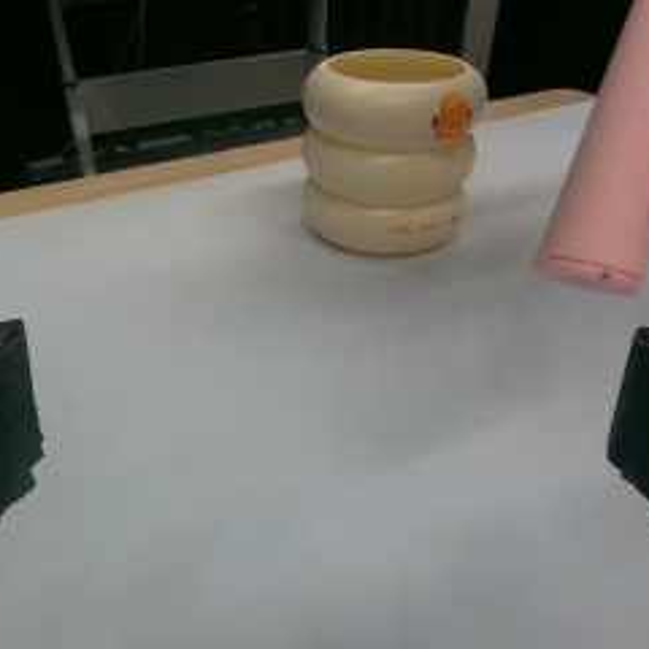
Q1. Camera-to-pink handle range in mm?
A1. The pink handle is at a depth of 169 millimeters.

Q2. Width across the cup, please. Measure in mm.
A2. The width across the cup works out to 97 millimeters.

